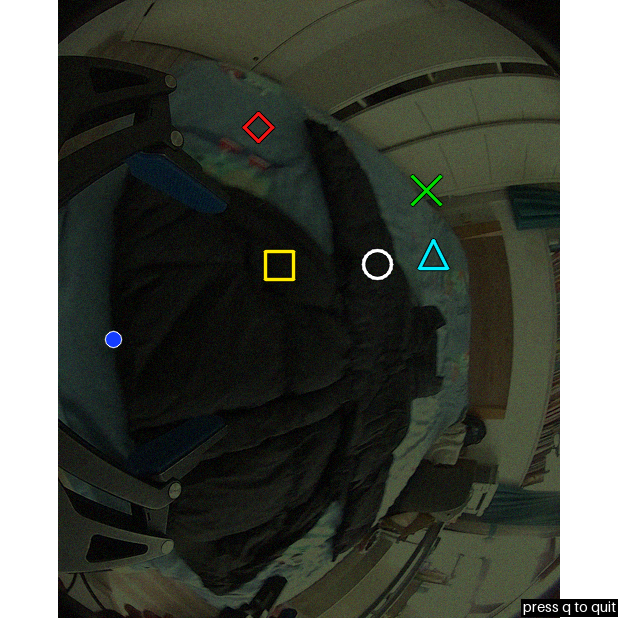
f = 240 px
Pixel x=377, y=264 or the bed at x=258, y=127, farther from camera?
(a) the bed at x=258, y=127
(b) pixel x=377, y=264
b
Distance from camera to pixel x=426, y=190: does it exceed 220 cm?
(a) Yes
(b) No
b
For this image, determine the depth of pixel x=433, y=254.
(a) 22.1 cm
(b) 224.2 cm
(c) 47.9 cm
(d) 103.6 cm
d
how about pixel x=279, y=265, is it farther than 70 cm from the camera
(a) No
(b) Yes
a
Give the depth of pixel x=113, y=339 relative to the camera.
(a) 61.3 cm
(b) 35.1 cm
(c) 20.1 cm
c
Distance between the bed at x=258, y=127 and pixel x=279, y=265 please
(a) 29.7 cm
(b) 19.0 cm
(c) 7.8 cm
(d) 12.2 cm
a
